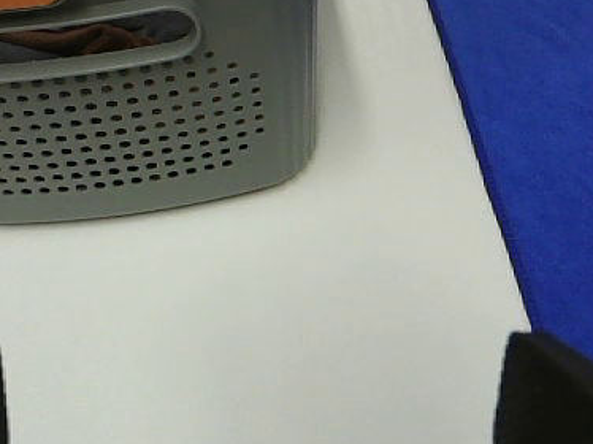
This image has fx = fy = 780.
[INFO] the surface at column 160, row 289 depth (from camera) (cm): 42.5
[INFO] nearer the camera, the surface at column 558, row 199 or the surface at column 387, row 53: surface at column 558, row 199
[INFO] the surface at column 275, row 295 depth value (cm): 41.9
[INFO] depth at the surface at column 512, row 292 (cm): 41.6
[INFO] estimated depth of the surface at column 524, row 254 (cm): 42.9
